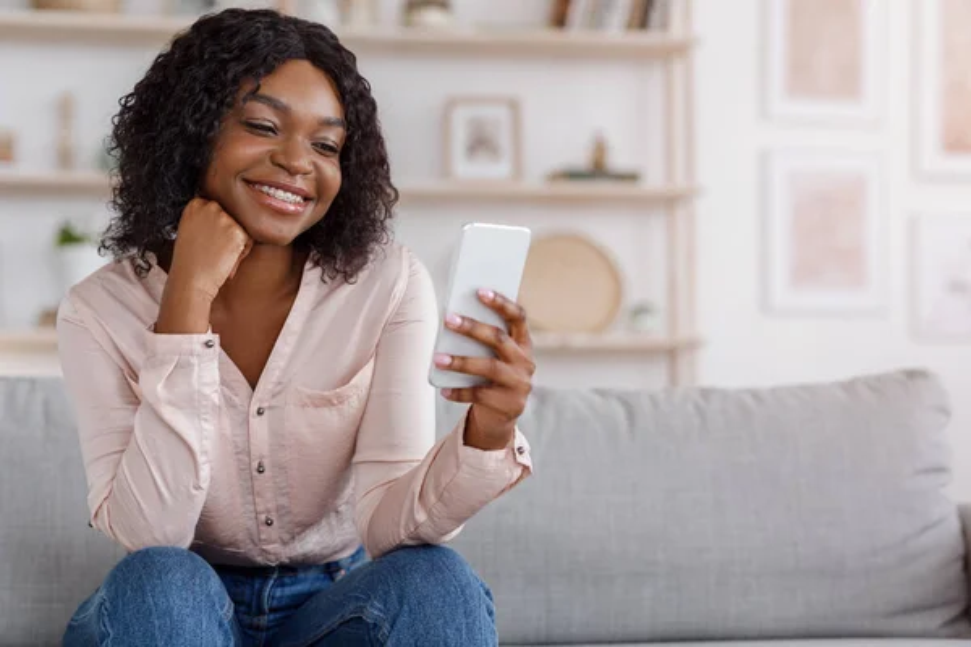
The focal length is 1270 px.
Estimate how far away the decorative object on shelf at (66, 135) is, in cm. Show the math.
Opposite edges: (66, 91), (66, 170)
Actual size ≈ 23.0 cm
Size in the image = 170 - 91 = 79 px
Distance from the camera = focal length × actual size / size in the image = 1270 × 23.0 / 79 = 369.7 cm
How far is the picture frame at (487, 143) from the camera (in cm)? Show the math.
Opposite edges: (482, 96), (482, 180)
Actual size ≈ 25.7 cm
Size in the image = 180 - 96 = 84 px
Distance from the camera = focal length × actual size / size in the image = 1270 × 25.7 / 84 = 388.6 cm
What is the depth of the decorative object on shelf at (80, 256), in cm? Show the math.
Opposite edges: (60, 223), (94, 271)
Actual size ≈ 16.5 cm
Size in the image = √((94 - 60)² + (271 - 223)²) = 59 px
Distance from the camera = focal length × actual size / size in the image = 1270 × 16.5 / 59 = 355.2 cm
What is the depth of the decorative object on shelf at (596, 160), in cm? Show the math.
Opposite edges: (548, 175), (640, 176)
Actual size ≈ 27.6 cm
Size in the image = √((640 - 548)² + (176 - 175)²) = 92 px
Distance from the camera = focal length × actual size / size in the image = 1270 × 27.6 / 92 = 381.0 cm
